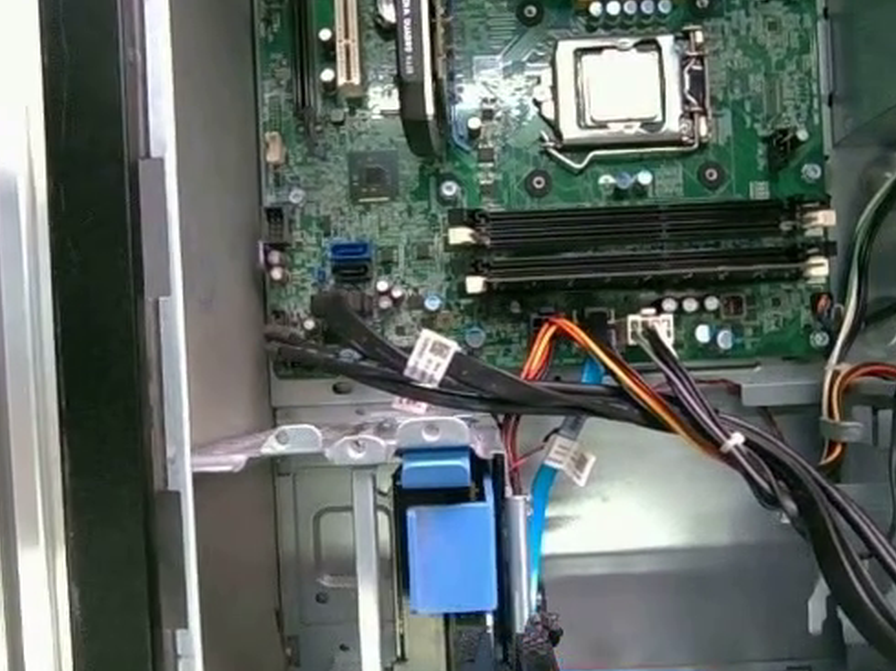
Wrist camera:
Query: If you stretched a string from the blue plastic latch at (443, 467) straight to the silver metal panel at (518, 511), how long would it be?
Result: 0.027 m
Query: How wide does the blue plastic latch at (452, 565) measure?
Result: 0.021 m
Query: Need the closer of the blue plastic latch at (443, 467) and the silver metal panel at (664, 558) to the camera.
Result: the blue plastic latch
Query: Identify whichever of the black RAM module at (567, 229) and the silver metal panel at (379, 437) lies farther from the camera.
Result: the black RAM module
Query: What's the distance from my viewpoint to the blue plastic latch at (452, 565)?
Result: 0.175 m
